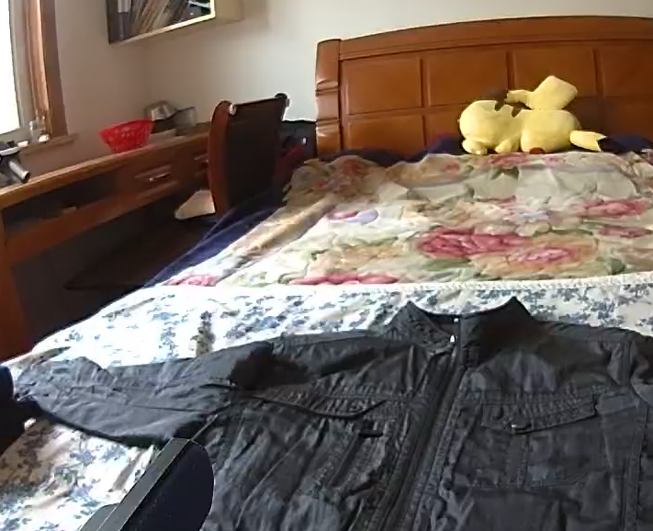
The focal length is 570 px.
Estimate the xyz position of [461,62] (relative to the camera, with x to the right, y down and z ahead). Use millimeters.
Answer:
(462, -735, 1905)

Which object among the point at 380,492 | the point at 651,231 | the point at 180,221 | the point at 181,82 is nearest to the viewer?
the point at 380,492

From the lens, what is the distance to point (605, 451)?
416 mm

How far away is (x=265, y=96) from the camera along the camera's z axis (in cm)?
231.1

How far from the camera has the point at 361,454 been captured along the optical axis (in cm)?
51.1

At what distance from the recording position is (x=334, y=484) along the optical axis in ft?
1.541

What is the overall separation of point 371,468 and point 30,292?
1.316 m

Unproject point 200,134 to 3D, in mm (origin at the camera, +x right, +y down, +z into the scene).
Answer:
(-525, -524, 2223)

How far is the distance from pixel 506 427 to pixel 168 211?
5.678 feet

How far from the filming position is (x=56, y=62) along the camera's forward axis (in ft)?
6.270

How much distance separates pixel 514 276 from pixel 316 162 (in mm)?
1086

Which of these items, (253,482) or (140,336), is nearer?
(253,482)

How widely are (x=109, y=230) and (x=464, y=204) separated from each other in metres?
1.171

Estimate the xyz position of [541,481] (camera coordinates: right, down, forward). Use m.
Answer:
(0.168, 0.177, 0.410)

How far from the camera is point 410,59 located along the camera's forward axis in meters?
1.976

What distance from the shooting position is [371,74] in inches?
80.20

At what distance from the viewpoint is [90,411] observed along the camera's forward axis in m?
0.640

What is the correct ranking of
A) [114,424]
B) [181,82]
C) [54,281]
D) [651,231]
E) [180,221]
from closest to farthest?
[114,424] → [651,231] → [54,281] → [180,221] → [181,82]

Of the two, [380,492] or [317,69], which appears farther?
[317,69]

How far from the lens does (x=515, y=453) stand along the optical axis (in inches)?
18.12

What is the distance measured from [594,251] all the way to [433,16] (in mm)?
1374

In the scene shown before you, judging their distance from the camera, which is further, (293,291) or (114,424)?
(293,291)

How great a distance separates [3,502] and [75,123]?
6.129 feet
